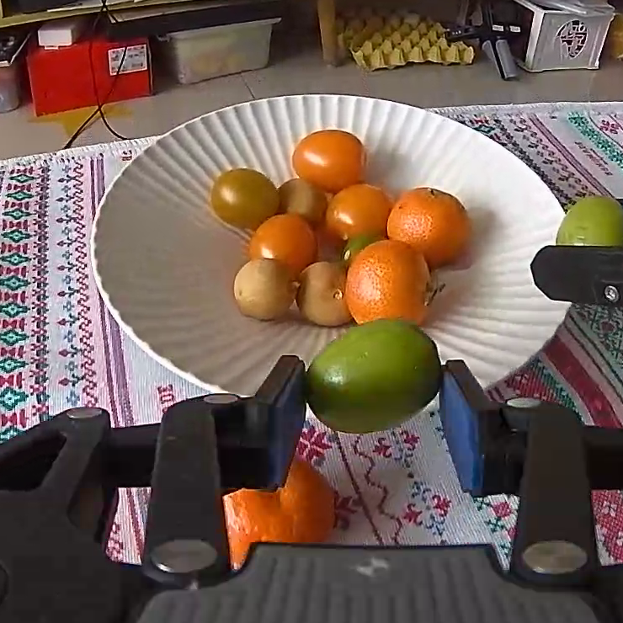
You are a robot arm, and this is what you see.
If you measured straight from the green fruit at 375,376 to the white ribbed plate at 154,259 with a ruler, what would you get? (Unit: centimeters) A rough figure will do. 15 centimeters
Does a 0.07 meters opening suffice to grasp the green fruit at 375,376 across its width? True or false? true
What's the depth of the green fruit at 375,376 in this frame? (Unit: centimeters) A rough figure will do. 14 centimeters
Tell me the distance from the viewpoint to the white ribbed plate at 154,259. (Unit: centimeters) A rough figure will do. 25 centimeters
